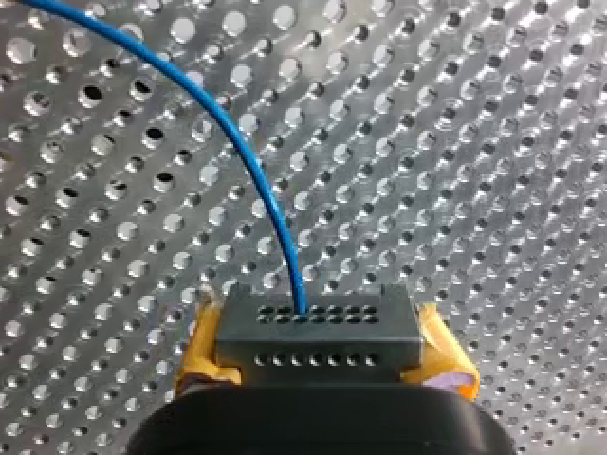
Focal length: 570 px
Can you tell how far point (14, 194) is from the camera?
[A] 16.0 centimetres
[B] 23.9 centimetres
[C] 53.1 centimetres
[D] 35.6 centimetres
[B]

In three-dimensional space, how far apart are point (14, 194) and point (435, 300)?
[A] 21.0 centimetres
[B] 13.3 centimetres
[A]

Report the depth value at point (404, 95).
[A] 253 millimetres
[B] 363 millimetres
[A]

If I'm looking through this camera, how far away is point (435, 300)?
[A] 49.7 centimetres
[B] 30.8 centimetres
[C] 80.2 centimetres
[B]

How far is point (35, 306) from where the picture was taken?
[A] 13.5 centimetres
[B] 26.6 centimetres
[B]

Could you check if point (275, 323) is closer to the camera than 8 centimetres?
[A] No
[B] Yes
[A]

